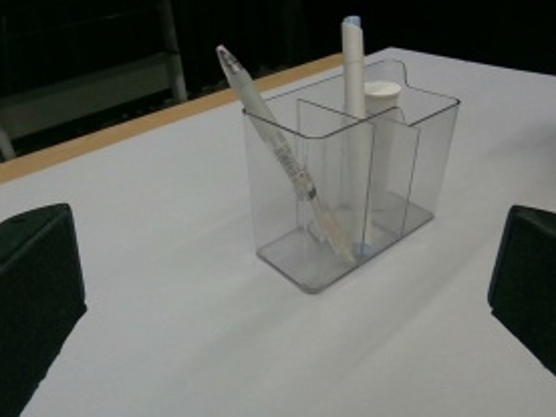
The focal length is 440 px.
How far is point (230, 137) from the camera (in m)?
0.458
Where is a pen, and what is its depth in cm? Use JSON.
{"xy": [240, 81], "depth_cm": 23.1}
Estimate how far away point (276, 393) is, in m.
0.211
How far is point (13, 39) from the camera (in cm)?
168.4
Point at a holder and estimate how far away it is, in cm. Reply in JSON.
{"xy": [373, 158], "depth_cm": 23.5}
